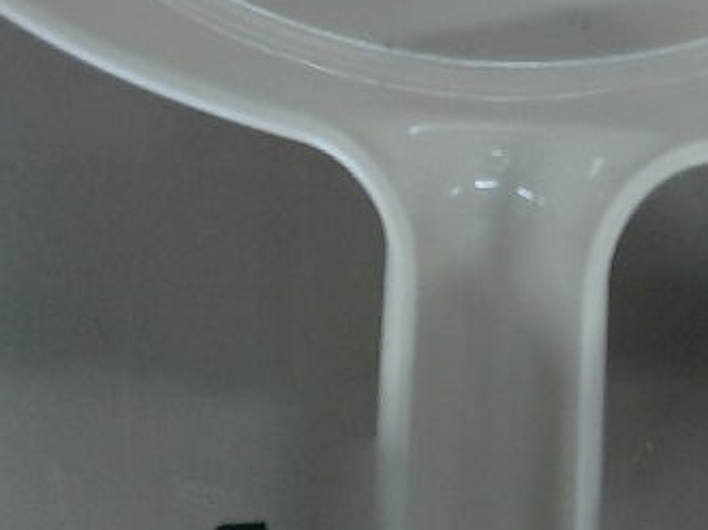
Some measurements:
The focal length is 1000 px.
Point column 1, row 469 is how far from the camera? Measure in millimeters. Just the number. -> 221
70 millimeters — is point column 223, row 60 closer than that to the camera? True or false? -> False
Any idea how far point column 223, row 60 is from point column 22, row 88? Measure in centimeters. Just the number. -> 6.2
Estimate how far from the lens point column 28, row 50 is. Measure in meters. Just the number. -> 0.204
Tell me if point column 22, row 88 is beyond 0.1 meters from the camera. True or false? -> True
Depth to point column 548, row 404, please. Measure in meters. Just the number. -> 0.150
